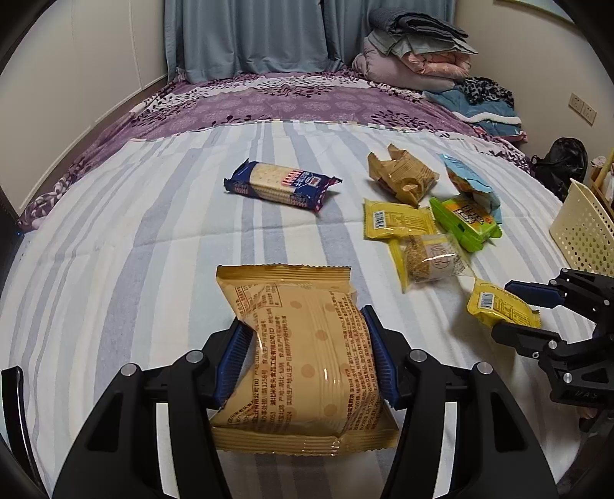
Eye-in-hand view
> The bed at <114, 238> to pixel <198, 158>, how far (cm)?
19.7
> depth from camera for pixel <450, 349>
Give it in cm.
14.1
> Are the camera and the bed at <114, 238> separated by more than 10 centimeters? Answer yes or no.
Yes
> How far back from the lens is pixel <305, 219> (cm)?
22.4
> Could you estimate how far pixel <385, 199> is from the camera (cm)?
24.9
